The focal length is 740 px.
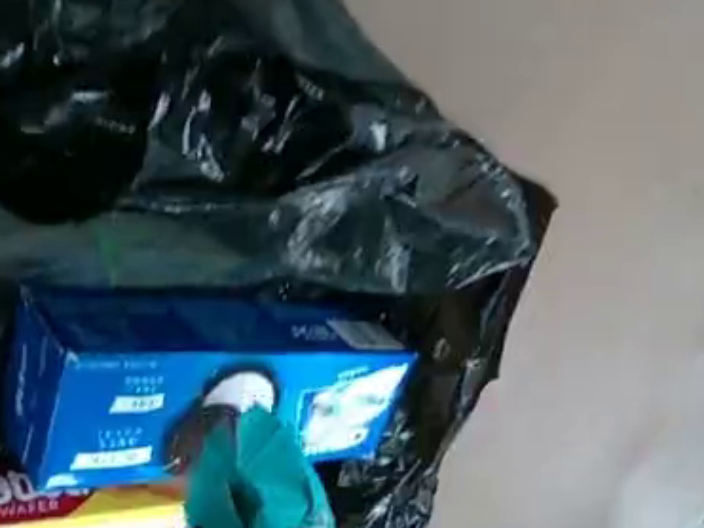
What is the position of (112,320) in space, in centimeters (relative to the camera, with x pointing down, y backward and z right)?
(2.1, -26.9, -9.0)

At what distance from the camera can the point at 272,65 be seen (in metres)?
0.208

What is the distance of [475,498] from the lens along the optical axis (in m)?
0.561

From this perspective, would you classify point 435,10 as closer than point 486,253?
No

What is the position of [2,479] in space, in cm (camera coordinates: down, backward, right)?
(8.9, -28.8, -14.5)

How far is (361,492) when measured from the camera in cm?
38.4

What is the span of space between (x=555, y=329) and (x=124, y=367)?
34.6 centimetres

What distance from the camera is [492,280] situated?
34.3cm

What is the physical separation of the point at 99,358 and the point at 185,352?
3.3 centimetres

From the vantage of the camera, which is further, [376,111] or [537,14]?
[537,14]

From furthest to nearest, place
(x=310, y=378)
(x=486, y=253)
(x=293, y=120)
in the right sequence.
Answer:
(x=310, y=378) → (x=486, y=253) → (x=293, y=120)

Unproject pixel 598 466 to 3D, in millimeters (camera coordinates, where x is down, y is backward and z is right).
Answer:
(182, -666, 221)

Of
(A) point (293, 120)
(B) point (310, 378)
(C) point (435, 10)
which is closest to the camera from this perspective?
(A) point (293, 120)

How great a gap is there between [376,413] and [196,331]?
0.111m

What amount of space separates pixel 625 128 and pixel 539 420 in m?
0.224

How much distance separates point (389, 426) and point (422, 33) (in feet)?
0.626

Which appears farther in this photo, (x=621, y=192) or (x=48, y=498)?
(x=621, y=192)

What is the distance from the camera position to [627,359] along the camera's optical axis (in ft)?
1.991

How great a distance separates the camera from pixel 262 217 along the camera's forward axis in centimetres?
20.4

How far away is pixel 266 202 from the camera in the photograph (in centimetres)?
20.3

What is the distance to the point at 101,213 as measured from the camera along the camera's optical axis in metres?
0.180

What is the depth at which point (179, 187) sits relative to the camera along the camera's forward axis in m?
0.190

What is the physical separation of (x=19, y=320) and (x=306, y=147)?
13.9cm
